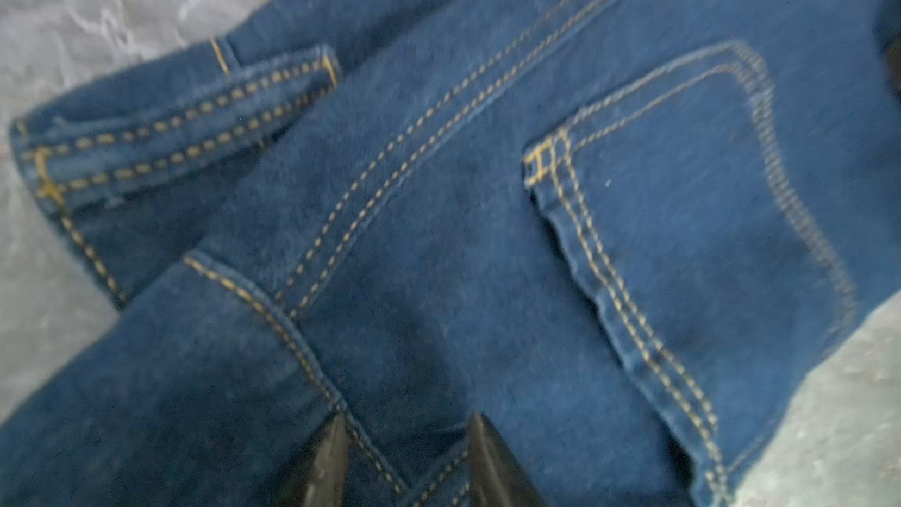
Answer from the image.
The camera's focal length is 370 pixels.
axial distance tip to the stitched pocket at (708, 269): 5 cm
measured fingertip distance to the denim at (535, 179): 7 cm
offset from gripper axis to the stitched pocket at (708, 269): right: 11 cm, up: 1 cm
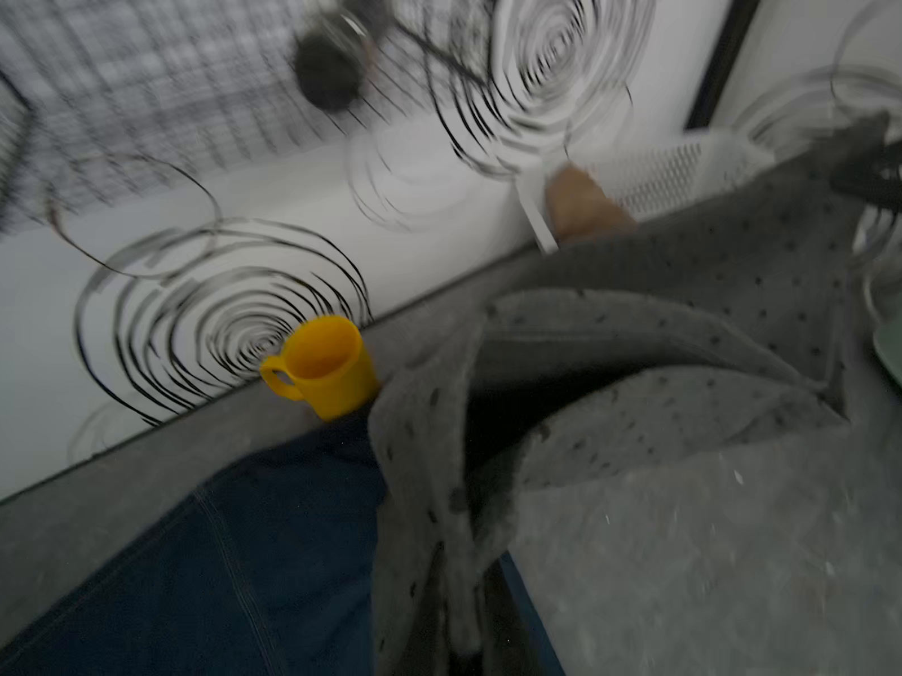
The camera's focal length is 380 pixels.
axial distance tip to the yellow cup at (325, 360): 31 cm
